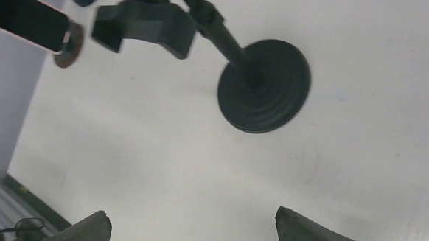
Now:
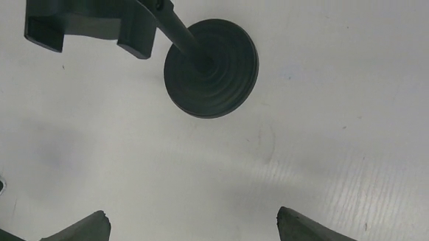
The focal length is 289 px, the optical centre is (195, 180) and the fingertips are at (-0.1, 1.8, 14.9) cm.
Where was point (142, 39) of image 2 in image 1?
[179, 38]
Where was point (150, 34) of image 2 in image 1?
[187, 35]
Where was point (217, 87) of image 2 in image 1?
[265, 103]
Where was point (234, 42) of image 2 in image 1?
[288, 61]
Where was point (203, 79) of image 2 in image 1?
[253, 95]
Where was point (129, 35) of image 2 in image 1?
[167, 34]
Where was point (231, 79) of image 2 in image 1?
[280, 96]
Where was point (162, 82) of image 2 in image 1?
[215, 95]
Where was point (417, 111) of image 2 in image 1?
out of view
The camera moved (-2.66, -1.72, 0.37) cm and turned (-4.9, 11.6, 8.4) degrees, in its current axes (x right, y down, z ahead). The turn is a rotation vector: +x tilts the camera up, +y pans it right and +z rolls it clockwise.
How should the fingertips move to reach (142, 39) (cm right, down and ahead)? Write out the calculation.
Match in image 1: (179, 38)
Lens distortion: small
Corrected for the turn = (179, 38) rotated by (4.9, -11.6, -8.4) degrees = (92, 8)
Disparity in x = 92 - 142 = -50 px
Pixels from centre = 92 - 195 = -103 px
Depth = (focal length × move right - pixels from centre × move ahead) / disparity = (289 × (-2.66) - (-103) × 0.37) / (-50) = (-768.74 - (-38.11)) / (-50) = -730.63 / (-50) = 14.6 cm
Right of the camera = (x - centre x) × depth / focal length = (142 - 195) × 14.6 / 289 = -2.7 cm
Down from the camera = (y - centre y) × depth / focal length = (39 - 180) × 14.6 / 289 = -7.1 cm
Offset = (right, down, depth) - fingertips = (-2.7, -7.1, 14.6) - (-0.1, 1.8, 14.9) = (-2.6, -8.9, -0.3) cm
Is that point where the fingertips would close? no
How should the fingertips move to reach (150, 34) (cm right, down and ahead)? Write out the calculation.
Match in image 1: (187, 35)
Lens distortion: small
Corrected for the turn = (187, 35) rotated by (4.9, -11.6, -8.4) degrees = (100, 4)
Disparity in x = 100 - 150 = -50 px
Pixels from centre = 100 - 195 = -95 px
Depth = (focal length × move right - pixels from centre × move ahead) / disparity = (289 × (-2.66) - (-95) × 0.37) / (-50) = (-768.74 - (-35.15)) / (-50) = -733.59 / (-50) = 14.7 cm
Right of the camera = (x - centre x) × depth / focal length = (150 - 195) × 14.7 / 289 = -2.3 cm
Down from the camera = (y - centre y) × depth / focal length = (34 - 180) × 14.7 / 289 = -7.4 cm
Offset = (right, down, depth) - fingertips = (-2.3, -7.4, 14.7) - (-0.1, 1.8, 14.9) = (-2.2, -9.2, -0.2) cm
Is that point where the fingertips would close? no
